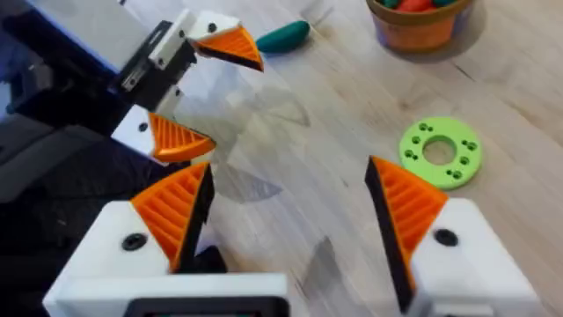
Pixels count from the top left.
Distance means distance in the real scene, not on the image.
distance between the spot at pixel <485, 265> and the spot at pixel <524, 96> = 38 cm.
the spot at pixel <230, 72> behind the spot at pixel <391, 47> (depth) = 11 cm.
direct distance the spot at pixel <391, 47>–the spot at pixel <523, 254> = 29 cm.
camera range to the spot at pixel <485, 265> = 11 cm.
